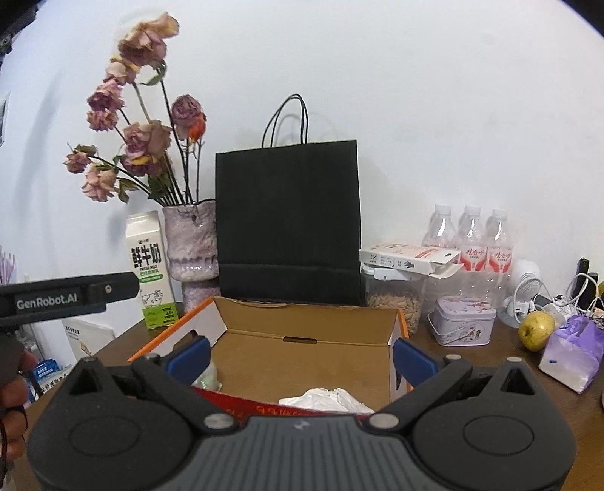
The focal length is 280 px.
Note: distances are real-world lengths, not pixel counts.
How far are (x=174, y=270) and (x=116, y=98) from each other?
0.337m

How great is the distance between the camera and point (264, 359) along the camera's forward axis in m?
0.420

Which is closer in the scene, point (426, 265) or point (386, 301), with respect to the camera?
point (426, 265)

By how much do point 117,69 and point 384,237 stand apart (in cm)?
59.5

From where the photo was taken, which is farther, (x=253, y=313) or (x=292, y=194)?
(x=253, y=313)

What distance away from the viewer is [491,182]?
437 mm

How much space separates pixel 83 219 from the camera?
69.3 cm

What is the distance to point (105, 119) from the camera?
373mm

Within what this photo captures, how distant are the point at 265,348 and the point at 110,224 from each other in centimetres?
60.4

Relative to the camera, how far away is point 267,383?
366 millimetres

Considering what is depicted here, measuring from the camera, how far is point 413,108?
1.424ft

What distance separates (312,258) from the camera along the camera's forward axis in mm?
447

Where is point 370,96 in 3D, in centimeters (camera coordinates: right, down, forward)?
(12.8, -33.4, 44.5)

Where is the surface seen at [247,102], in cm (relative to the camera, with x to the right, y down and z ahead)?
(-11.5, -35.1, 49.7)

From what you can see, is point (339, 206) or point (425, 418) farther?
point (339, 206)

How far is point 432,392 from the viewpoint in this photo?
0.215 ft

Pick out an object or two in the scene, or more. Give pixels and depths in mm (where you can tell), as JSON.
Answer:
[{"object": "black paper bag", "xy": [289, 223], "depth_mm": 442}, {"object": "open cardboard box", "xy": [310, 359], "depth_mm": 418}, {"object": "seed jar", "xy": [395, 298], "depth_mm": 448}, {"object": "pale green crinkled wrapper", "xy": [210, 378]}, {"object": "yellow-green apple", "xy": [536, 331], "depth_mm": 329}, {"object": "lilac tin", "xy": [464, 325], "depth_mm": 395}]

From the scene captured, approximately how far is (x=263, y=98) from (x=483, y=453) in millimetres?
607
